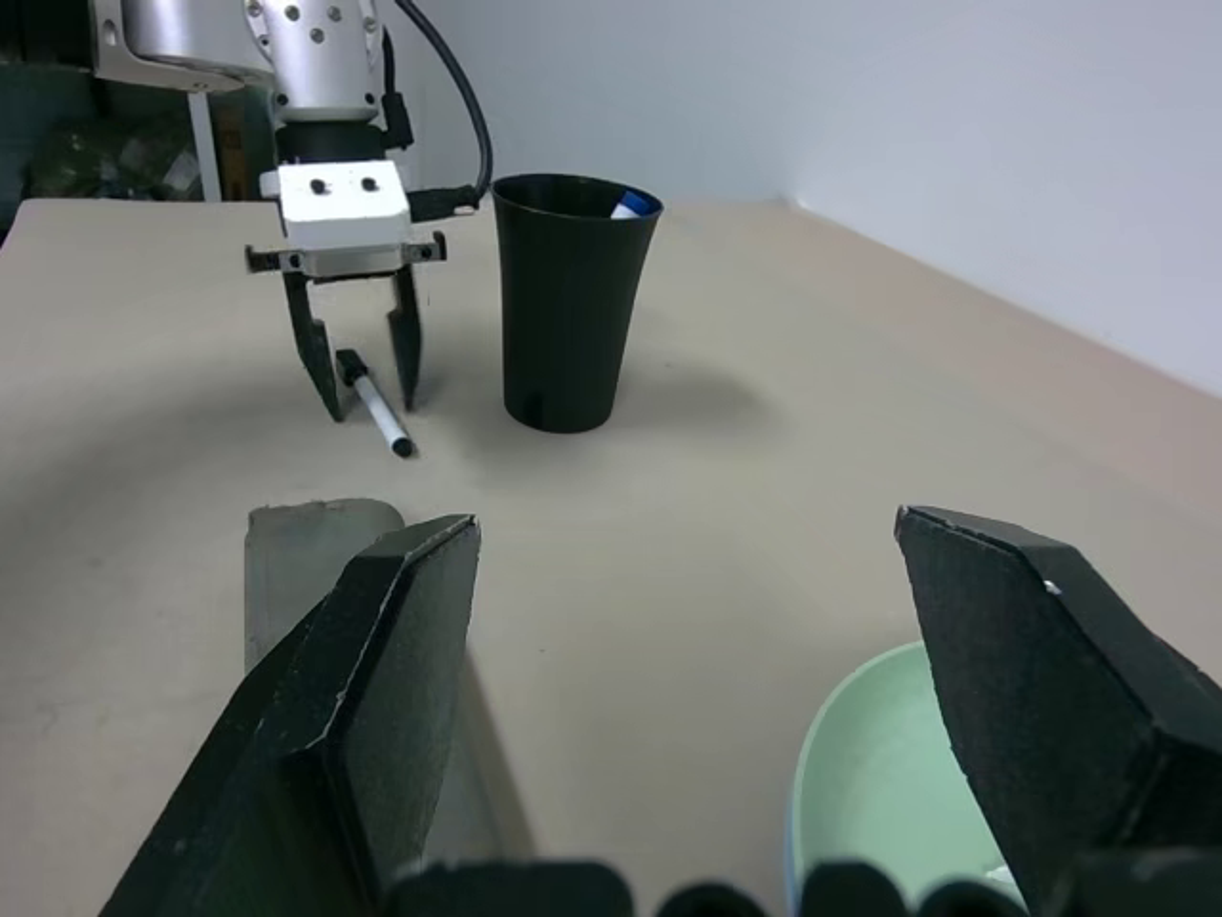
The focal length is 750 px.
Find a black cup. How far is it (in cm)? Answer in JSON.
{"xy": [569, 325], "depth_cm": 33.5}
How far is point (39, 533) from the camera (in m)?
0.273
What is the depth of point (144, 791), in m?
0.199
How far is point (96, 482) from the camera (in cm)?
30.2
